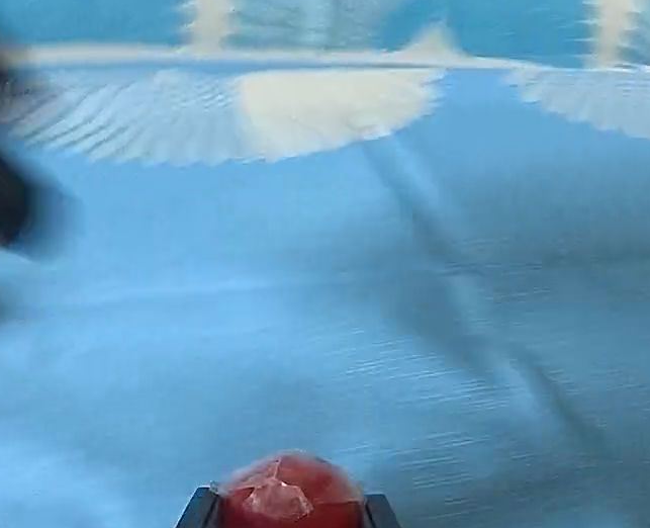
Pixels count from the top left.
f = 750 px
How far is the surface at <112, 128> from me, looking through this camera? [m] 0.393 m
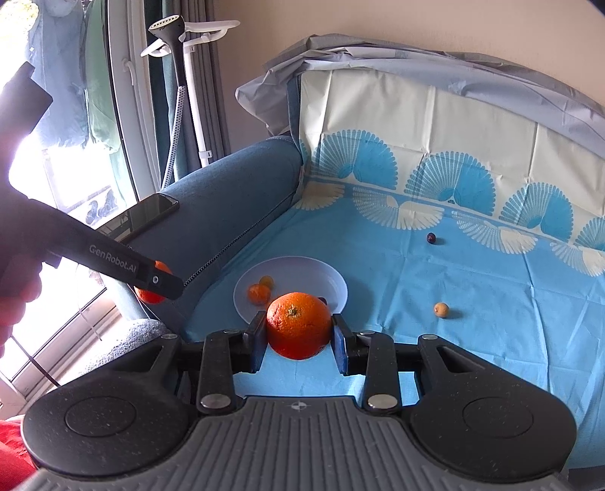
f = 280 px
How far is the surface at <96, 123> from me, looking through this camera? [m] 1.112 m
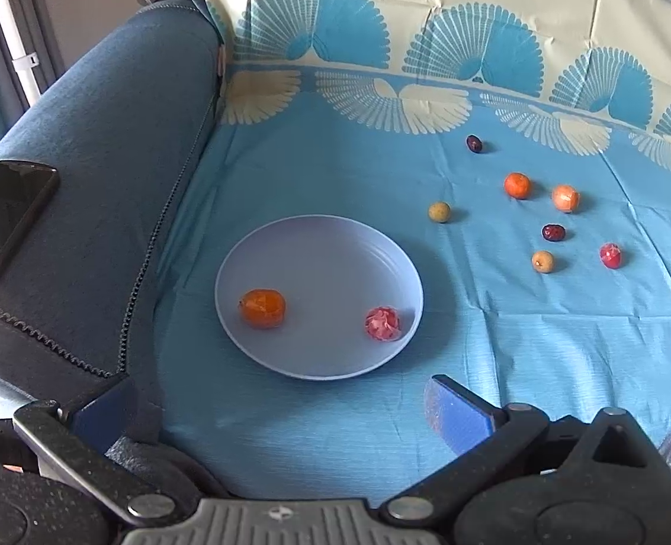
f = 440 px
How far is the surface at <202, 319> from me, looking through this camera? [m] 0.402 m
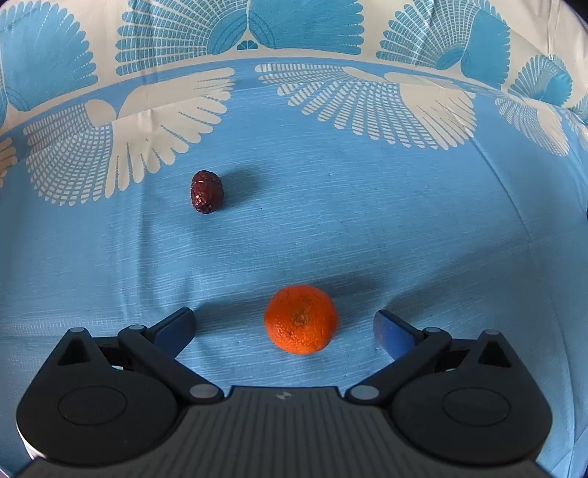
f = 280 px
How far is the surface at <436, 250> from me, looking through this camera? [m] 0.167 m
